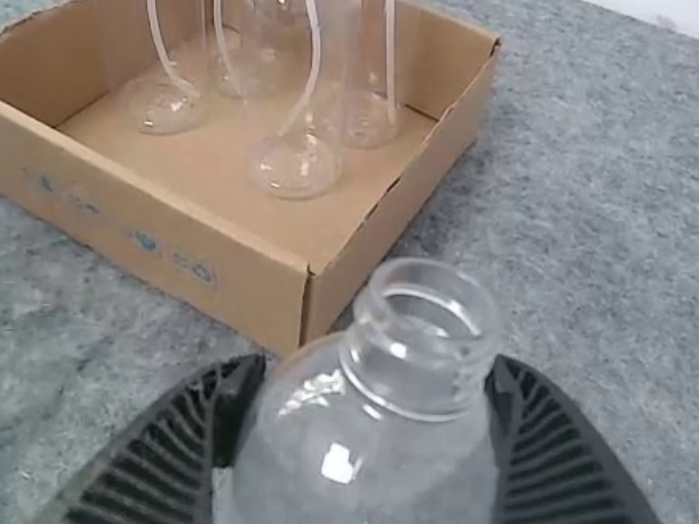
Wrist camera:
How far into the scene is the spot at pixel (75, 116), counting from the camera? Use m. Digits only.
0.316
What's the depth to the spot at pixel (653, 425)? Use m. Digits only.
0.248
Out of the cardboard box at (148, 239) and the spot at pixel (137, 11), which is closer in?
cardboard box at (148, 239)
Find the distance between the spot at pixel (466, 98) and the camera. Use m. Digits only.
0.281
